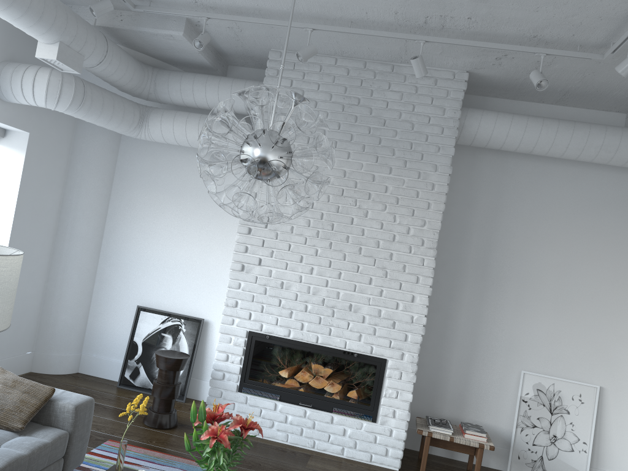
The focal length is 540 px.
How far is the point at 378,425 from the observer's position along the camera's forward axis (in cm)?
433

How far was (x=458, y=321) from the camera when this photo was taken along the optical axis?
4833 mm

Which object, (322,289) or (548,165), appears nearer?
(322,289)

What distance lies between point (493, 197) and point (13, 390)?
3922mm

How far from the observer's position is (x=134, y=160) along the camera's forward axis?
5405 millimetres

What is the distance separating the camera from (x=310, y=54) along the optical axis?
383cm

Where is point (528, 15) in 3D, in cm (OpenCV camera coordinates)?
(130, -133, 329)

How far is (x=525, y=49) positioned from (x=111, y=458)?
12.6ft

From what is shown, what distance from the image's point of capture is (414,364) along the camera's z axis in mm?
4309

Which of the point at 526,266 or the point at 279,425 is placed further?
the point at 526,266

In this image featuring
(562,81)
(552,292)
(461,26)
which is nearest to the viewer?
(461,26)

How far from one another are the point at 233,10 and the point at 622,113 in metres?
3.38

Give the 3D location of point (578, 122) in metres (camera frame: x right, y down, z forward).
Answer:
(2.12, -0.91, 4.36)

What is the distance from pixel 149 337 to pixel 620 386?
422 cm

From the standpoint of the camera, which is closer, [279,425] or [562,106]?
[279,425]

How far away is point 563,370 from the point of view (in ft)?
15.3

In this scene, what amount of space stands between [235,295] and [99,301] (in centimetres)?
169

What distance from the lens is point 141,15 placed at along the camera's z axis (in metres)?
4.33

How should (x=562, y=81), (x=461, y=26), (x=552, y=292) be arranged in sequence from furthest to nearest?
(x=552, y=292) → (x=562, y=81) → (x=461, y=26)

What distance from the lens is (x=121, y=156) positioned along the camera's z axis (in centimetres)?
543

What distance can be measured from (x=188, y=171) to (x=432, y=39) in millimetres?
2680

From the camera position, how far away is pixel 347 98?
4.48 metres

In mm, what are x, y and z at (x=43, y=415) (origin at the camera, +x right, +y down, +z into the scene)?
(-1505, 1001, 3024)
